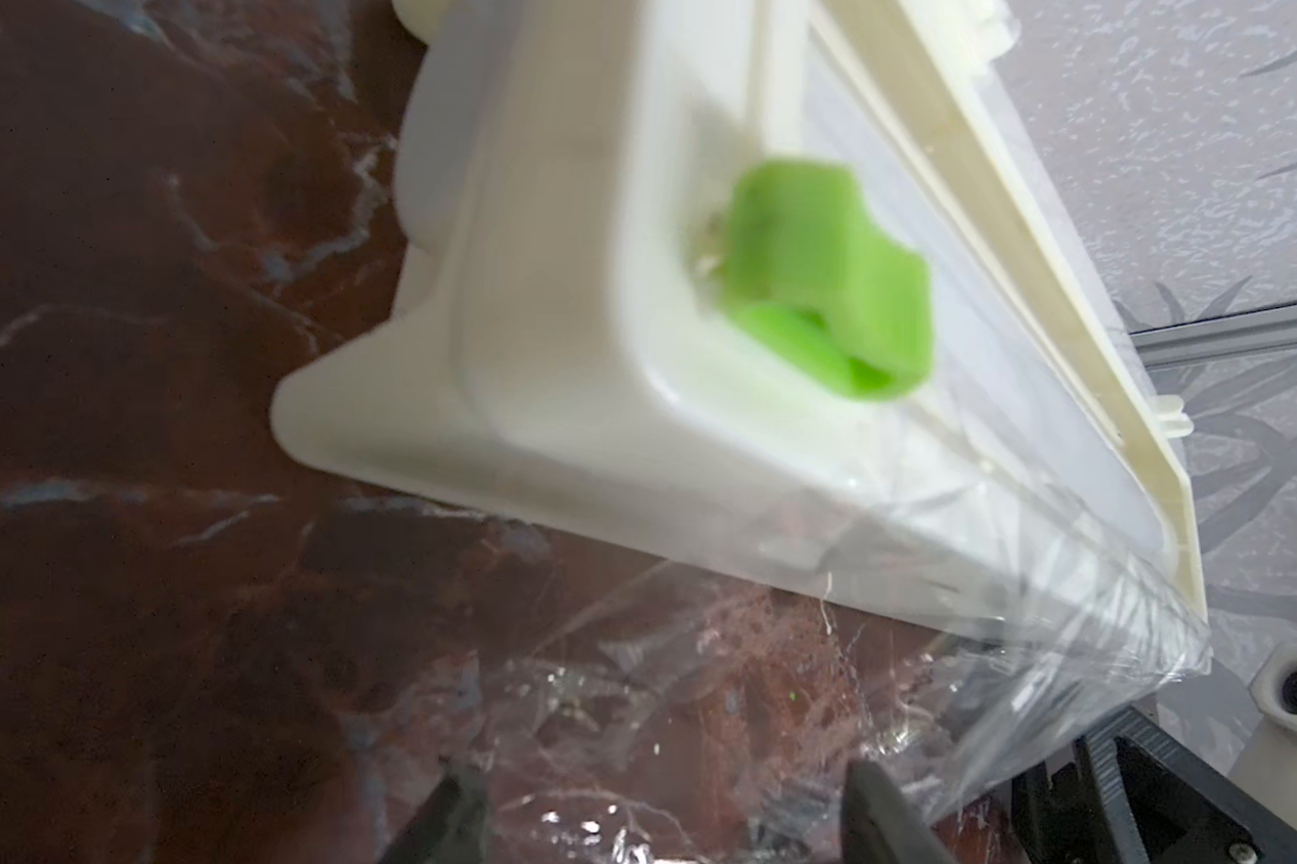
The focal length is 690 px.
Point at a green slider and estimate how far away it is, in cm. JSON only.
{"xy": [821, 281], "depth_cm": 4.7}
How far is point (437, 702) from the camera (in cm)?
11.3
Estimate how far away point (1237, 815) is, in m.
0.23
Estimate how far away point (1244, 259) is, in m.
0.62
